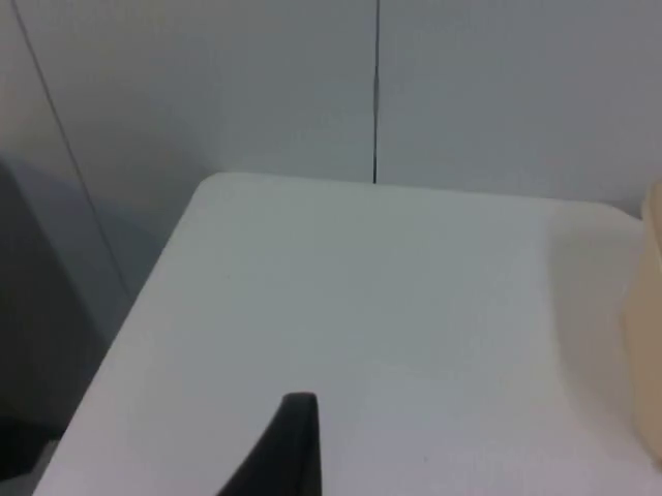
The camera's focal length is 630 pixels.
So which is further, the spot at column 137, row 353 or the spot at column 499, row 251?
A) the spot at column 137, row 353
B) the spot at column 499, row 251

B) the spot at column 499, row 251

Looking at this photo, is the spot at column 512, row 422 farther from the camera than the spot at column 304, row 280?
A) Yes
B) No

B) No

What's the z-distance of the spot at column 632, row 28 from the camera?
A) 58.5 centimetres
B) 36.4 centimetres

A) 58.5 centimetres

